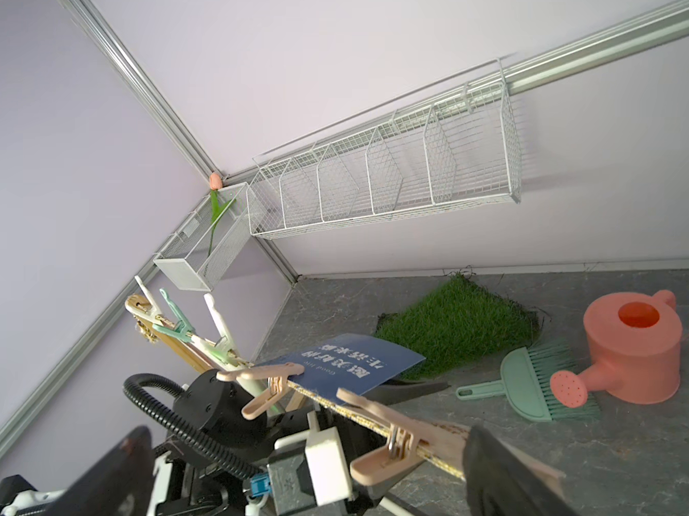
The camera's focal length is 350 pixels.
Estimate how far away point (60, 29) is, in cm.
78.2
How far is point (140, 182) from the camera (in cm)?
87.0
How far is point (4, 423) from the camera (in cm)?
64.3
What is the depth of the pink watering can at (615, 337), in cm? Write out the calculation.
Physical span ≈ 13.7 cm
Opposite edges: (613, 293), (618, 397)
Span in pixels = sqrt((618 - 613)^2 + (397 - 293)^2) = 104 px
Depth = focal length * physical span / span in pixels = 350 * 13.7 / 104 = 46.1 cm
